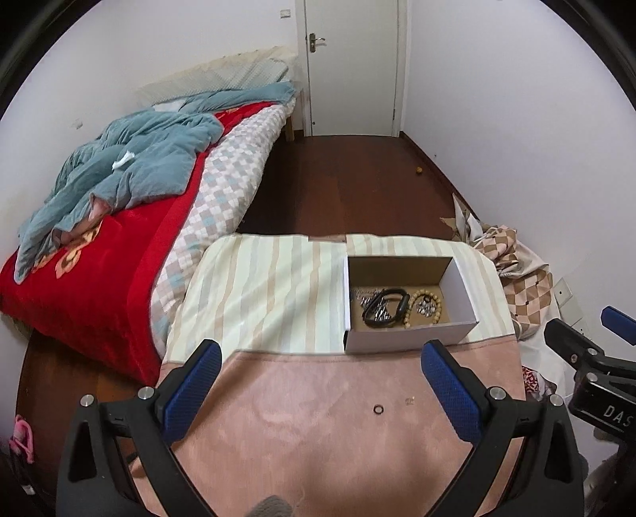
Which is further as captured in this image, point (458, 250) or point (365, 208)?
point (365, 208)

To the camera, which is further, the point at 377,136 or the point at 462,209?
the point at 377,136

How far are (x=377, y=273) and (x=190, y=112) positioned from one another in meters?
1.902

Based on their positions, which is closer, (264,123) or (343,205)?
(264,123)

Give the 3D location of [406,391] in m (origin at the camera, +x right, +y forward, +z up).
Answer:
(0.115, 0.281, -0.161)

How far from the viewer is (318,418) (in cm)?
26.4

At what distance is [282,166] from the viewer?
5.369ft

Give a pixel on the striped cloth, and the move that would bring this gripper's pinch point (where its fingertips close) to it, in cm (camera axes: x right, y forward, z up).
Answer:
(270, 286), offset (-8.1, 26.2, 0.7)

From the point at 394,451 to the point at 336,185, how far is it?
1427 mm

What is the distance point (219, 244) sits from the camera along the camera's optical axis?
0.461 meters

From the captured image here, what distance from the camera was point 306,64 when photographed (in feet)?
4.967

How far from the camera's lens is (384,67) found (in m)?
1.526

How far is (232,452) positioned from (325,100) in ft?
7.694

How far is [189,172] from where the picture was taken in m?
0.568

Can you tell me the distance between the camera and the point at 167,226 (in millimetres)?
443

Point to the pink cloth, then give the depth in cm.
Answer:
(318, 437), 24.8 cm

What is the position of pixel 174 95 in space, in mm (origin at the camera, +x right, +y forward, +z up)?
(-1312, 1477, 1572)

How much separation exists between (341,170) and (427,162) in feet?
2.262

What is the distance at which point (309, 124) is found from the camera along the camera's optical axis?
1.991m
